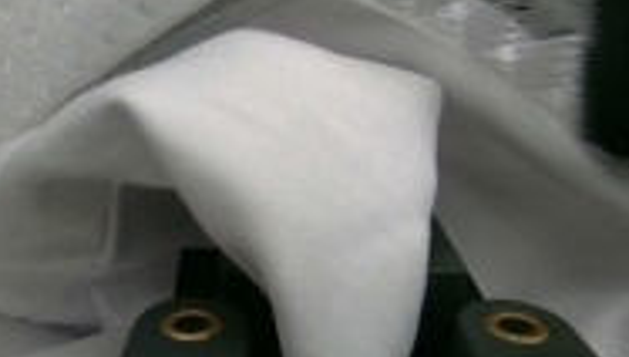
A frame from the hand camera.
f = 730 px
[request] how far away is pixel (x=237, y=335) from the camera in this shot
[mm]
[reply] The depth is 74 mm.
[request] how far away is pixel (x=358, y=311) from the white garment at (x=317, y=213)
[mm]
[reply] Straight line: 11 mm.
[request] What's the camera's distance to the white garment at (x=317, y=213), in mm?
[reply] The white garment at (x=317, y=213) sits about 80 mm away.
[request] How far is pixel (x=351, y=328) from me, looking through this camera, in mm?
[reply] I'd say 77 mm.
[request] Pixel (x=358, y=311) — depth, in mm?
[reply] It's roughly 78 mm from the lens.
